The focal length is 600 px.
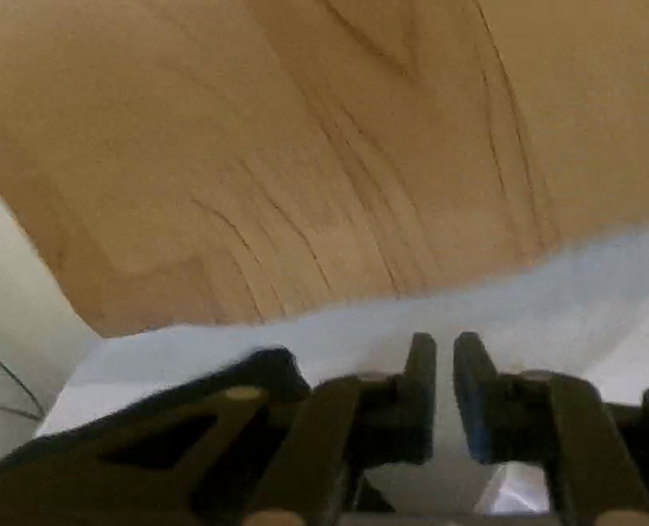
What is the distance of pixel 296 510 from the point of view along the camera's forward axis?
0.067m

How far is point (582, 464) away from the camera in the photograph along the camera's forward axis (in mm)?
70

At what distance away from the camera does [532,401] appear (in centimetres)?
9.7

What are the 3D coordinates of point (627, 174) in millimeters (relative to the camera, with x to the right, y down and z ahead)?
(112, -32, 202)

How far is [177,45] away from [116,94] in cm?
3.8

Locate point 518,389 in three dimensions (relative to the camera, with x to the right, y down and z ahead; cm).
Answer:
(3.4, 2.3, 10.1)

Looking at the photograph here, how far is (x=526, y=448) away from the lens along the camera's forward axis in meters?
0.096

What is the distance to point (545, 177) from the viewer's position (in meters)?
0.211

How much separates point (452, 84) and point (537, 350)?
0.357ft

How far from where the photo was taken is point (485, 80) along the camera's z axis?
0.620 feet

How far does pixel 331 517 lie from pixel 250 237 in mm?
206

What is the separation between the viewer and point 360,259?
261mm

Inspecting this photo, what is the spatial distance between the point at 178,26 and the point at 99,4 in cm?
3.6

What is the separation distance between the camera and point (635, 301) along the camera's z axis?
215 millimetres

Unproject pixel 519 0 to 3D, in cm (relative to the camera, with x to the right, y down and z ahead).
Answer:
(5.8, -8.2, 16.6)

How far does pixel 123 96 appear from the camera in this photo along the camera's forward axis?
0.743ft

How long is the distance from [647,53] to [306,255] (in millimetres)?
163

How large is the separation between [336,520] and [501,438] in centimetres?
4.3
